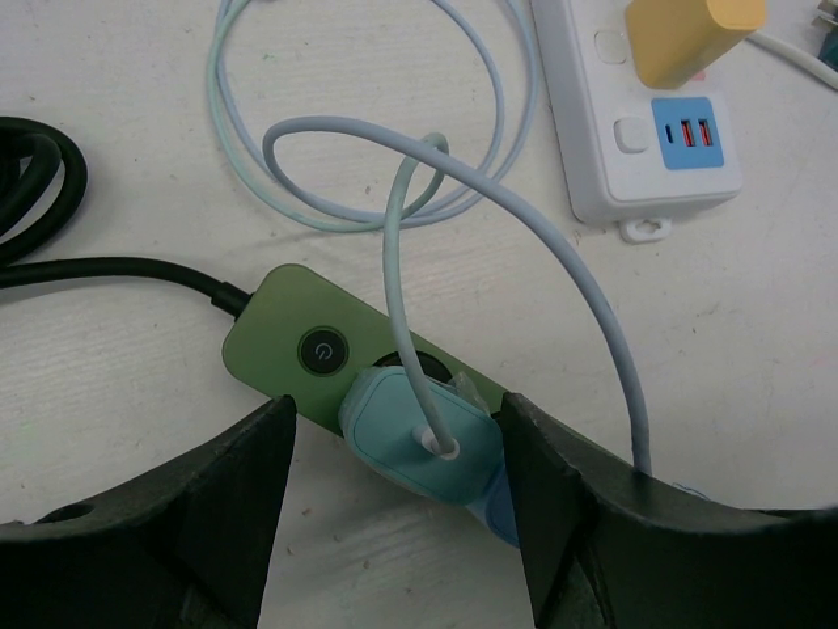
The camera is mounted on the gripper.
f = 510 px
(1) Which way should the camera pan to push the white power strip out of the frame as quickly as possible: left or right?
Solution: left
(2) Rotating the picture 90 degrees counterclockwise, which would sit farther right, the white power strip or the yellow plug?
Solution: the white power strip
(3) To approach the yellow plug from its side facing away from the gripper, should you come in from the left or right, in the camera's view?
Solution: right
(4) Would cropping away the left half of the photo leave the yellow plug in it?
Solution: yes
